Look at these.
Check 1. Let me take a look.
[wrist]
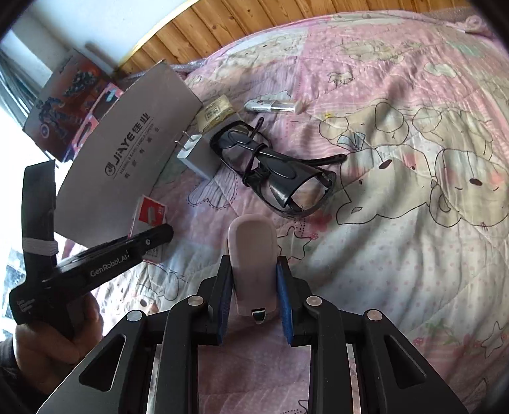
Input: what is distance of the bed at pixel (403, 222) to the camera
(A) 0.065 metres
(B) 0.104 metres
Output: (B)
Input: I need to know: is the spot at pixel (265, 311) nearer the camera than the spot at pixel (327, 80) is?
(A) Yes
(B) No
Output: (A)
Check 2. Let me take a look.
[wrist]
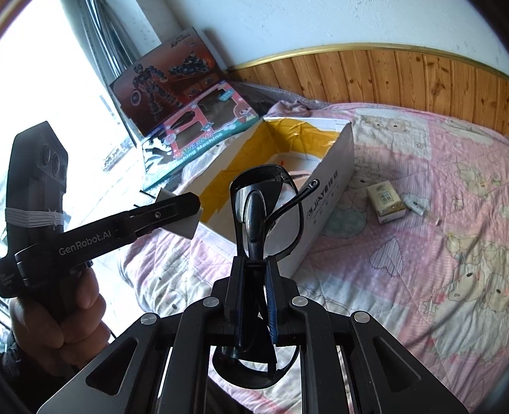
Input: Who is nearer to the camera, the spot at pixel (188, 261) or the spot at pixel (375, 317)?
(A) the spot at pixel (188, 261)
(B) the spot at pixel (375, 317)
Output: (B)
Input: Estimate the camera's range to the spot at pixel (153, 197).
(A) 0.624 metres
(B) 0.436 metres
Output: (A)
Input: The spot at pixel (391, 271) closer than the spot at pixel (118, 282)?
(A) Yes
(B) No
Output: (A)
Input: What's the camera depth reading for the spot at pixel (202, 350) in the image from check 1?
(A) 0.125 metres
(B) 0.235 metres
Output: (A)
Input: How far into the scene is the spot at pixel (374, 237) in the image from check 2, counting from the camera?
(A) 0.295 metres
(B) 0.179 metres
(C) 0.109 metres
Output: (A)
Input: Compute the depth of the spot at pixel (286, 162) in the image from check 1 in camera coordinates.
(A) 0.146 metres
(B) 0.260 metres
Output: (A)
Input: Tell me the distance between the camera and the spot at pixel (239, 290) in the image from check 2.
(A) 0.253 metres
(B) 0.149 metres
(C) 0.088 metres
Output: (C)
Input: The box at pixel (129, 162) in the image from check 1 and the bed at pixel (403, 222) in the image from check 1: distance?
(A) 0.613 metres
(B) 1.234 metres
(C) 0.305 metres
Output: (C)
